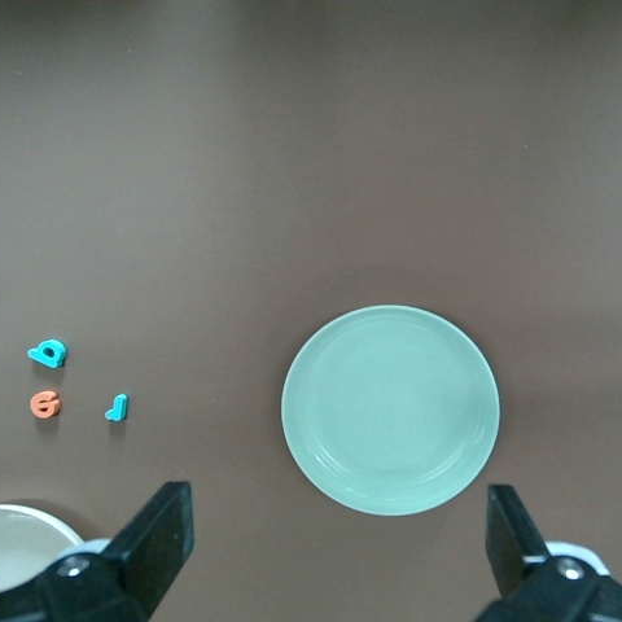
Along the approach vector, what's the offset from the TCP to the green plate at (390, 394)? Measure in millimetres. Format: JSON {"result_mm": 307}
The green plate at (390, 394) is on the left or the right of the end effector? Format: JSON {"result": "right"}
